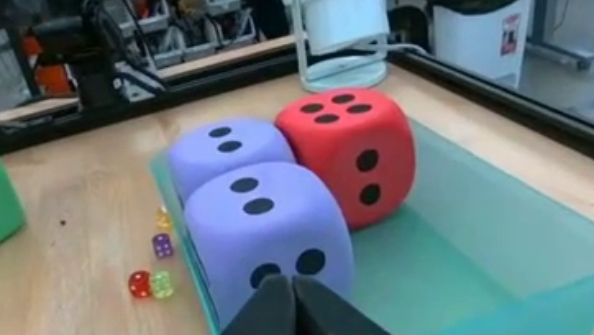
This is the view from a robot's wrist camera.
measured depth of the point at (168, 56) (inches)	85.5
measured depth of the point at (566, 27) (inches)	127.1
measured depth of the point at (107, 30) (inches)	24.0
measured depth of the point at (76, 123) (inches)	25.3
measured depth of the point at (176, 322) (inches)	13.0
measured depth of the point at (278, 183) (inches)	12.2
